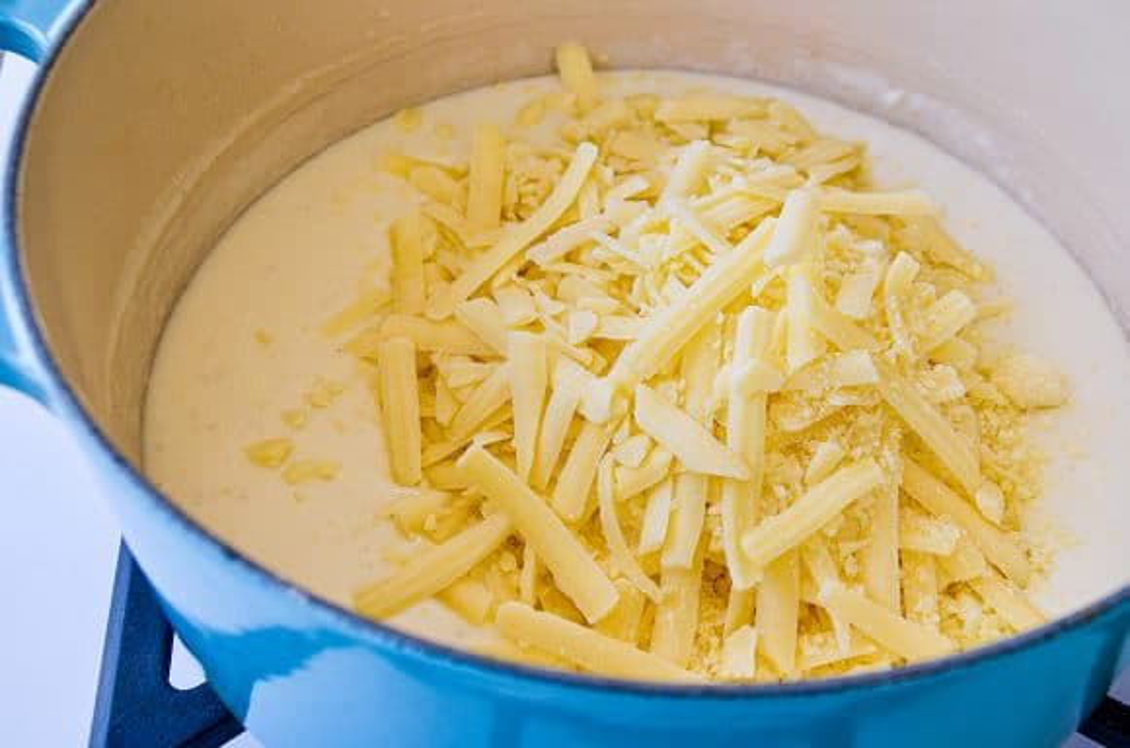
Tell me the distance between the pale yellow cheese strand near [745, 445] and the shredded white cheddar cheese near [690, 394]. 0.018 metres
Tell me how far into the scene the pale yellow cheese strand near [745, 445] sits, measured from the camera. 0.415 metres
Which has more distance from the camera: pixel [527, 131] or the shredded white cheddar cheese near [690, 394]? pixel [527, 131]
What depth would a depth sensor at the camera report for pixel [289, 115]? 0.514 metres
